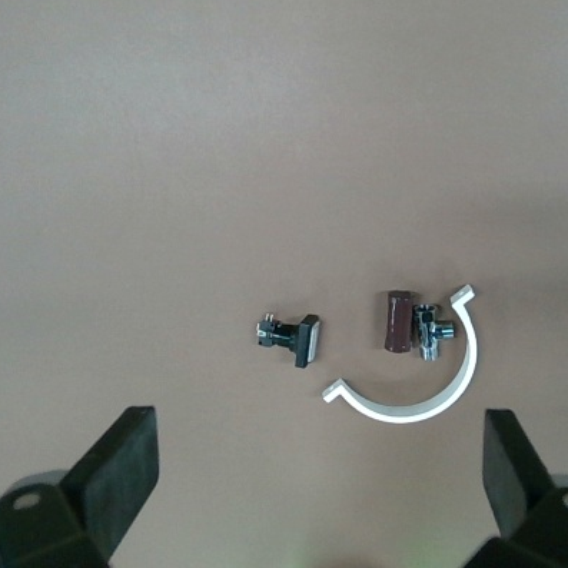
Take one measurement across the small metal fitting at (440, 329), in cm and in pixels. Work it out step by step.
True size ≈ 3.9 cm
Endpoints: (418, 334), (454, 326)
Size in pixels = √((454 - 418)² + (334 - 326)²) = 37 px
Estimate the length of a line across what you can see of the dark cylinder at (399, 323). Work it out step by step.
True size ≈ 6.5 cm
Endpoints: (398, 352), (401, 291)
Size in pixels = √((401 - 398)² + (352 - 291)²) = 61 px
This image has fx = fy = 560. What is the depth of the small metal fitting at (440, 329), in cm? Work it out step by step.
Distance = focal length × true size / size in pixels = 560 × 3.9 / 37 = 59.0 cm
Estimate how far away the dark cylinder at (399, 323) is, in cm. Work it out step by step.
Distance = focal length × true size / size in pixels = 560 × 6.5 / 61 = 59.7 cm
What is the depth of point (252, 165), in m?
0.581
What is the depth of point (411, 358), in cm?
61.0
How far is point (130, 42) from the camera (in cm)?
56.3
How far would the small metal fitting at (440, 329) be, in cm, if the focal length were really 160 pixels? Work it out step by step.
Distance = focal length × true size / size in pixels = 160 × 3.9 / 37 = 16.9 cm
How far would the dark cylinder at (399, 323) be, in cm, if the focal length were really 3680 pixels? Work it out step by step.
Distance = focal length × true size / size in pixels = 3680 × 6.5 / 61 = 392.1 cm
